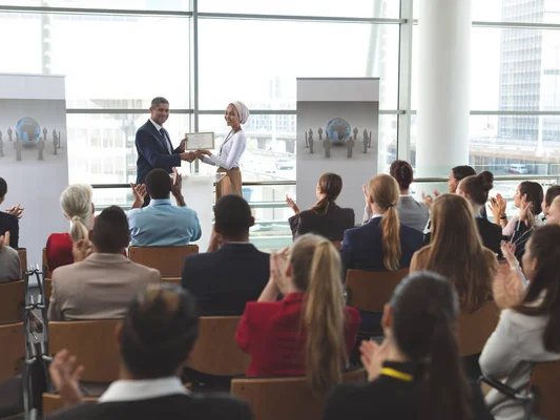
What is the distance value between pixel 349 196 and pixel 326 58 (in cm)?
259

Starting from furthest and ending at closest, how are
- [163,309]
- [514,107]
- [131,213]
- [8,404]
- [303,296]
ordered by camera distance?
[514,107] → [131,213] → [8,404] → [303,296] → [163,309]

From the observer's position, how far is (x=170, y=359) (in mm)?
1654

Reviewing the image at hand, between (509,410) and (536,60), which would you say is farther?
(536,60)

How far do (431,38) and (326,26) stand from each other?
1.47 metres

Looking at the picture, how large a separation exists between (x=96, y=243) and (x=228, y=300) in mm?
647

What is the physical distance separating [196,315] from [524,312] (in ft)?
4.31

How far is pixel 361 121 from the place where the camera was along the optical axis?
8133mm

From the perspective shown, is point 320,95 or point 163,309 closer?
point 163,309

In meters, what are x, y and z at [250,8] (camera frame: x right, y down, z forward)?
(-0.39, -2.67, 9.40)

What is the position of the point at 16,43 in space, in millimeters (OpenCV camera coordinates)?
(-3211, -2028, 8599)

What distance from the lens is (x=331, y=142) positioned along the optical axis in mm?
8044

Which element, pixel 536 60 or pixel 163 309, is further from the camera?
pixel 536 60

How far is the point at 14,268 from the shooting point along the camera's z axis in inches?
155

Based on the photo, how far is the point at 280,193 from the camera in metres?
9.52

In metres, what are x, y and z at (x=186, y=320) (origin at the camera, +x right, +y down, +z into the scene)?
(-0.23, 0.27, 1.70)

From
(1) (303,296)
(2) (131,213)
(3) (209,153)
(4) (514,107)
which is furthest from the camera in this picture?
(4) (514,107)

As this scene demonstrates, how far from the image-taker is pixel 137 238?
15.9 ft

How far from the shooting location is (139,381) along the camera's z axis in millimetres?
1635

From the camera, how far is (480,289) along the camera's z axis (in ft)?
11.0

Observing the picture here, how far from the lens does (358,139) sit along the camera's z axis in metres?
8.13

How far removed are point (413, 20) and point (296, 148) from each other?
324cm

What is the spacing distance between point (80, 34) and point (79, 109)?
937 millimetres
